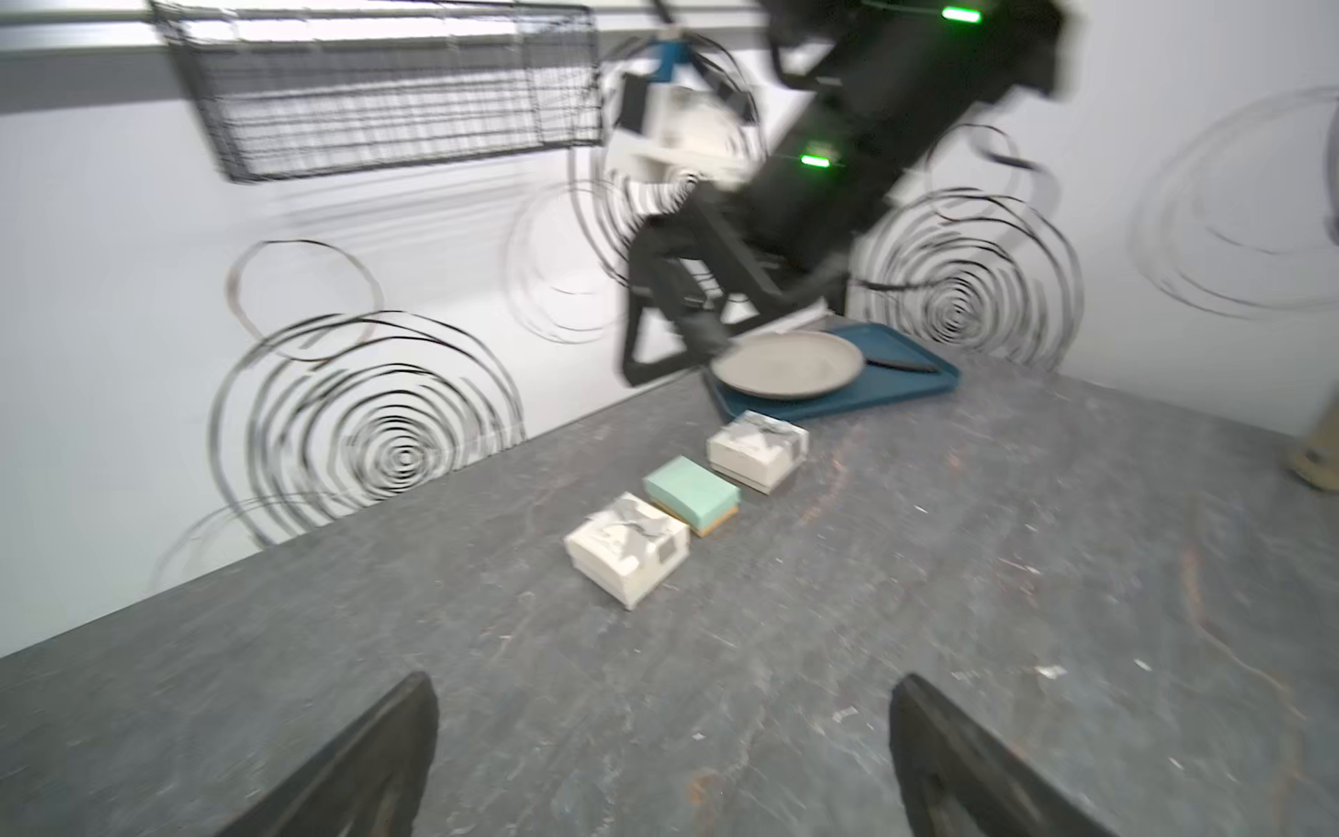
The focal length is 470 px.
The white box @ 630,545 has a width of 8 cm.
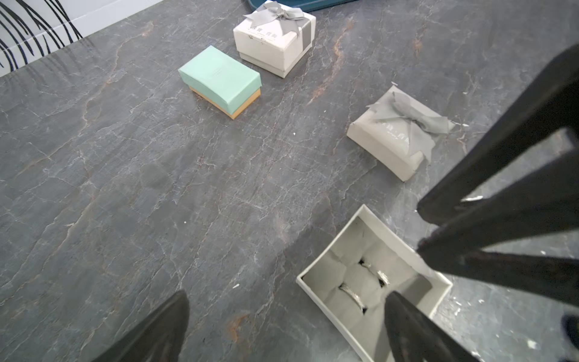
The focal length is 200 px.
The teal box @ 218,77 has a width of 5 cm.
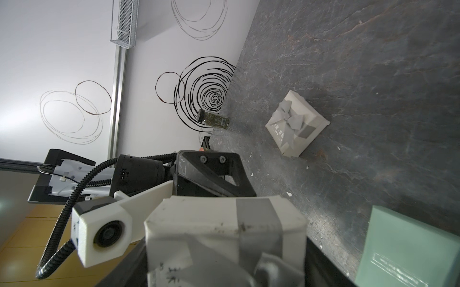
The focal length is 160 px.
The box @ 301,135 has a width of 7 cm.
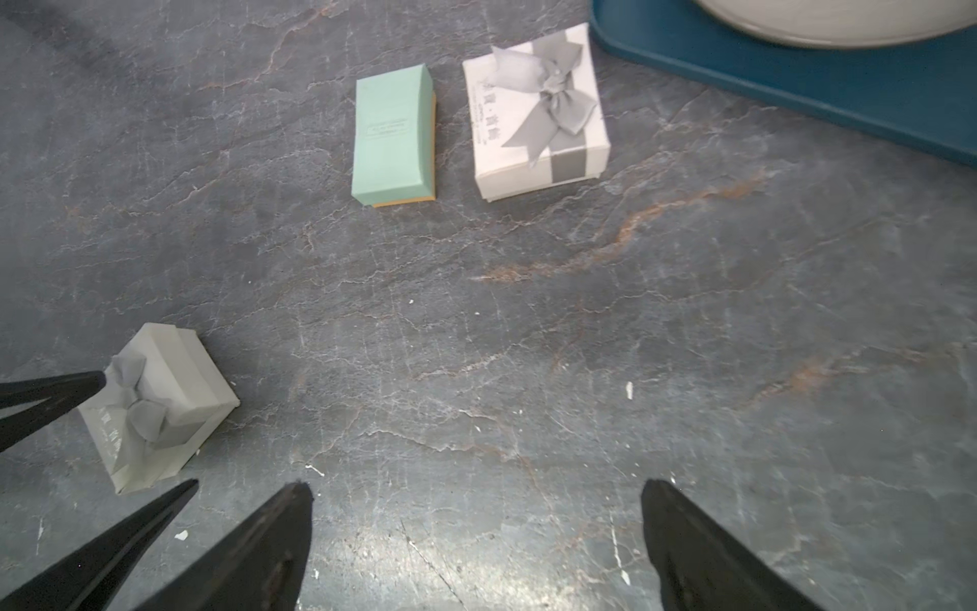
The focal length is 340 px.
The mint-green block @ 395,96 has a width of 5 cm.
